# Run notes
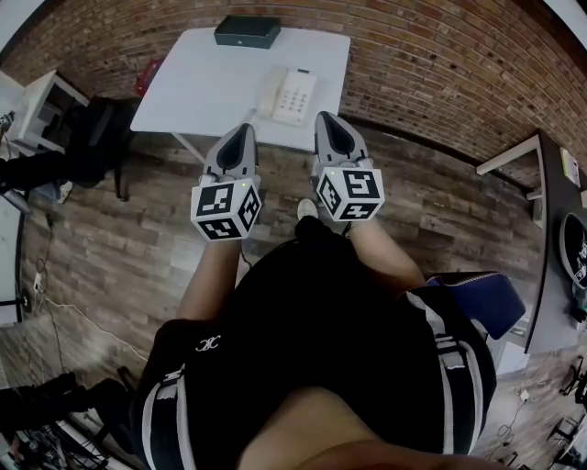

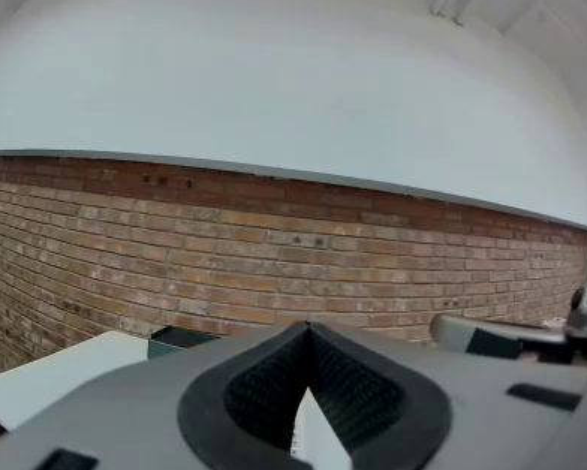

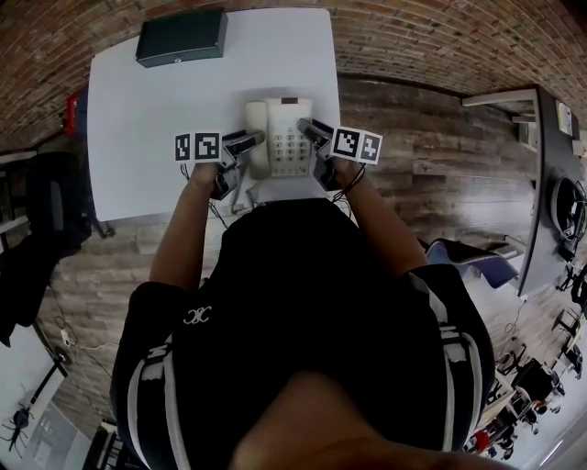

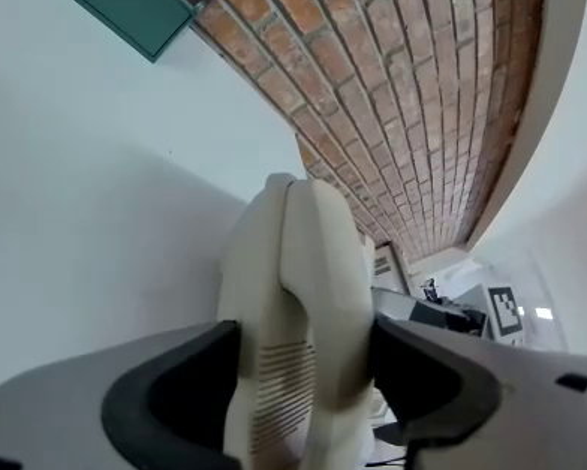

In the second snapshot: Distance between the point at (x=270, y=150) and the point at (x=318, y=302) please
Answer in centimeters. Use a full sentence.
In the real scene, the point at (x=270, y=150) and the point at (x=318, y=302) are separated by 58 centimetres, point to point.
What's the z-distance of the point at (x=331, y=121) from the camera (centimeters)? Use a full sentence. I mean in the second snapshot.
The distance between the lens and the point at (x=331, y=121) is 78 centimetres.
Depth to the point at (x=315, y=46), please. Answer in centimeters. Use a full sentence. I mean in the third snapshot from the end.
The distance between the lens and the point at (x=315, y=46) is 82 centimetres.
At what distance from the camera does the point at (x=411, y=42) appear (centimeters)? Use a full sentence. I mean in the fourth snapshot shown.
The distance from the camera to the point at (x=411, y=42) comes out to 32 centimetres.
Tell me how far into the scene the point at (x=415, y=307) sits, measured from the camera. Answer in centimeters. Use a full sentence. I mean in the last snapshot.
From where the picture was taken, the point at (x=415, y=307) is about 18 centimetres away.
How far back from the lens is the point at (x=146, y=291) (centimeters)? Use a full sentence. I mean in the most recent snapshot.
From where the picture was taken, the point at (x=146, y=291) is about 12 centimetres away.
